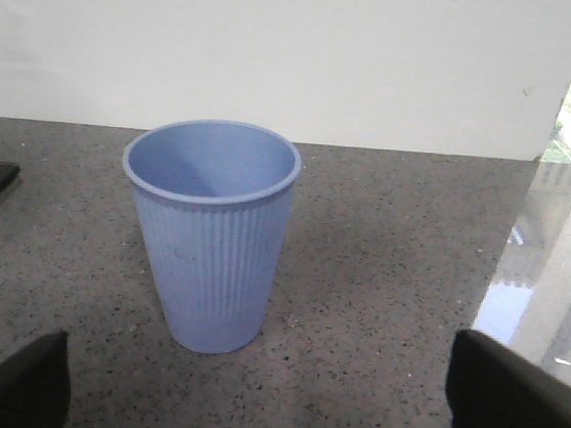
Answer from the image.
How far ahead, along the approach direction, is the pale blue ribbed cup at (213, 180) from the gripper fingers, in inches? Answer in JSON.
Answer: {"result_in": 6.7}
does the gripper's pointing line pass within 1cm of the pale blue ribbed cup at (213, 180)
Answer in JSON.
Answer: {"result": false}
